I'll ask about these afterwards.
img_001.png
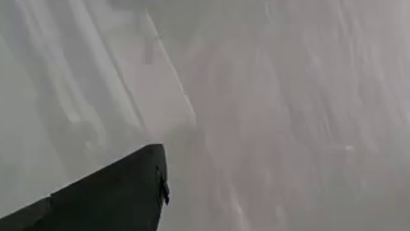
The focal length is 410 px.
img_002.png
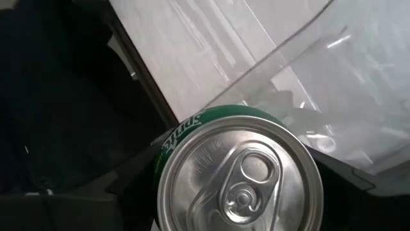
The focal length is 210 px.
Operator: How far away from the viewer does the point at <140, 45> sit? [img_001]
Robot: roughly 230 mm
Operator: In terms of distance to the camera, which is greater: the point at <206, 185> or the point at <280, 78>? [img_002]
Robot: the point at <280, 78>
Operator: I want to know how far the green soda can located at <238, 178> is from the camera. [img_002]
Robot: roughly 78 mm
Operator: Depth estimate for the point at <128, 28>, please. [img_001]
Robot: roughly 231 mm
